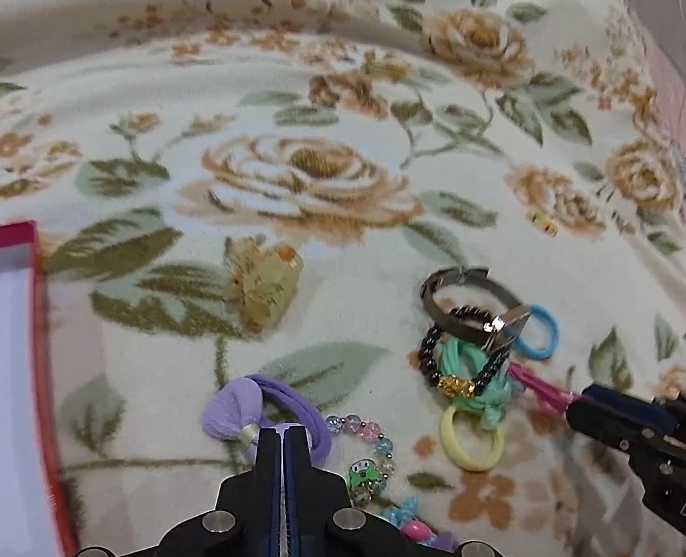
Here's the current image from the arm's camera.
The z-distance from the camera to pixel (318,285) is 21.9 centimeters.
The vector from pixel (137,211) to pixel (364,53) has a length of 35.3 centimeters.
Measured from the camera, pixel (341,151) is 30.8 centimeters away.
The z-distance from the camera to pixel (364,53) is 44.1 centimeters.
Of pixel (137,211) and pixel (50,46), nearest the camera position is pixel (137,211).
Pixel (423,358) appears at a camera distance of 20.7 centimeters.
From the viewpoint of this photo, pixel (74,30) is 28.9 centimeters away.
